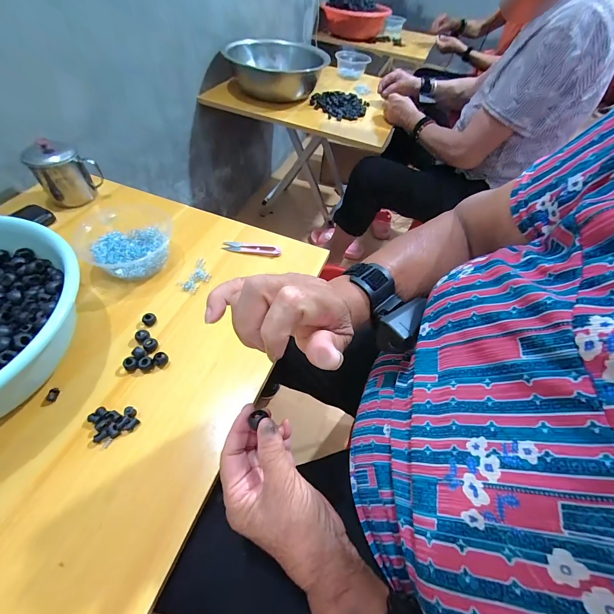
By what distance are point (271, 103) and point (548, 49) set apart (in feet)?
2.24

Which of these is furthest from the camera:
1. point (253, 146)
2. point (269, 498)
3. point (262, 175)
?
point (262, 175)

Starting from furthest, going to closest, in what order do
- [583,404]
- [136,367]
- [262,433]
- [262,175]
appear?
[262,175] → [136,367] → [262,433] → [583,404]

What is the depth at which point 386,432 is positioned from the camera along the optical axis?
0.911ft

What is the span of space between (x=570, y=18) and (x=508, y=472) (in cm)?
84.6

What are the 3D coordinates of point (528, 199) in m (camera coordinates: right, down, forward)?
(0.179, -0.087, 0.237)

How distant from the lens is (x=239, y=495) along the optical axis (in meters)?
0.24

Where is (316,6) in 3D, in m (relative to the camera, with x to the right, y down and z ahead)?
(0.046, -1.399, 1.366)

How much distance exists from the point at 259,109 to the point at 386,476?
3.150ft

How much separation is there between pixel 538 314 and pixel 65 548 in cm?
42.9

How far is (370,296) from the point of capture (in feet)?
0.94

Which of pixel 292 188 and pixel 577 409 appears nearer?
pixel 577 409

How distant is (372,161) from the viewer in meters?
0.84

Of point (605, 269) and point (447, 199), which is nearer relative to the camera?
point (605, 269)

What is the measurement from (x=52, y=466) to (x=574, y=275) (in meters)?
0.48

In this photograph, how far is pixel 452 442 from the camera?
0.19 m

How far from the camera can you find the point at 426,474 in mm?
198

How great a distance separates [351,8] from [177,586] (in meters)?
1.96

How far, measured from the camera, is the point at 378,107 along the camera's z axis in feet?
3.18

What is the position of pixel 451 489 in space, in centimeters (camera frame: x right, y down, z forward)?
(8.7, 11.0, 17.7)

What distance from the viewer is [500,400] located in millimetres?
181

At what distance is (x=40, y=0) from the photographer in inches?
23.37

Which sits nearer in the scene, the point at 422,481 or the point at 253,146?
the point at 422,481
